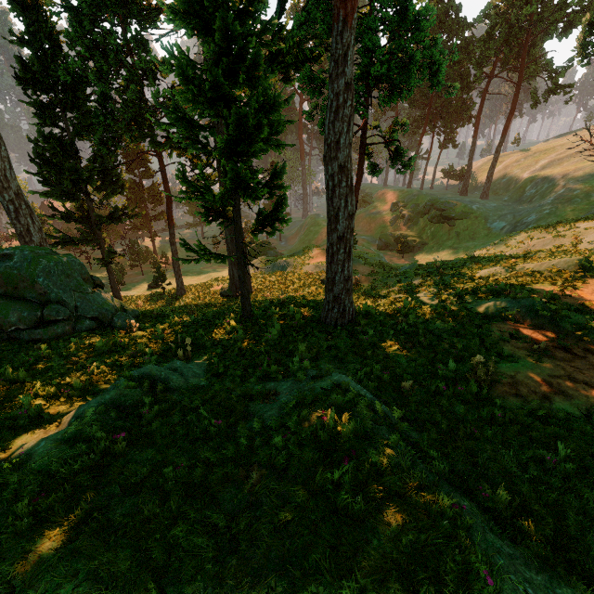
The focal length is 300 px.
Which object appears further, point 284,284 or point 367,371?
point 284,284

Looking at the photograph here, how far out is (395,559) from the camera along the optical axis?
108 inches

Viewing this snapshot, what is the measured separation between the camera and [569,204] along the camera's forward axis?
34.6 m

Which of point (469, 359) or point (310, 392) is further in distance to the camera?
point (469, 359)

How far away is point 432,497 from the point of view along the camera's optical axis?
334cm

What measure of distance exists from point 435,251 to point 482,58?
25.7 metres

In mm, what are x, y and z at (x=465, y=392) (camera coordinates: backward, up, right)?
(-6344, -2032, 3598)

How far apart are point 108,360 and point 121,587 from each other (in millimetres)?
7462

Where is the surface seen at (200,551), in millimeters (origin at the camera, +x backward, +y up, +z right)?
(-3016, -2587, -975)

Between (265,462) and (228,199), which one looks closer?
(265,462)

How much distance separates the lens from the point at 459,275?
16219mm

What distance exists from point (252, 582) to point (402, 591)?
4.22 ft

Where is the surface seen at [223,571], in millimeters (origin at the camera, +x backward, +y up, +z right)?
(-2715, -2507, -674)

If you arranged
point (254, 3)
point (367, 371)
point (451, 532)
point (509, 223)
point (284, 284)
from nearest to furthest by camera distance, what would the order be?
point (451, 532)
point (367, 371)
point (254, 3)
point (284, 284)
point (509, 223)

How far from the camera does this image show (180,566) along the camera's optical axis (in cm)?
286

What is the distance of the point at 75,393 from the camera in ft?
21.9

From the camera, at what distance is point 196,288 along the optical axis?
33688mm

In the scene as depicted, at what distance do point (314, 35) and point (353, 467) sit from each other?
25.0 metres

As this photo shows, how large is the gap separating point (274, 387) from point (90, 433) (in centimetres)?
340

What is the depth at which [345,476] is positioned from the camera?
3.47 meters

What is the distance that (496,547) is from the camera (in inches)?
126

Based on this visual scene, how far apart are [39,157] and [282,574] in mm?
32473

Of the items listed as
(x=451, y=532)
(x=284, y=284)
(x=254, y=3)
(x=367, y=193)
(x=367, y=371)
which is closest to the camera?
(x=451, y=532)
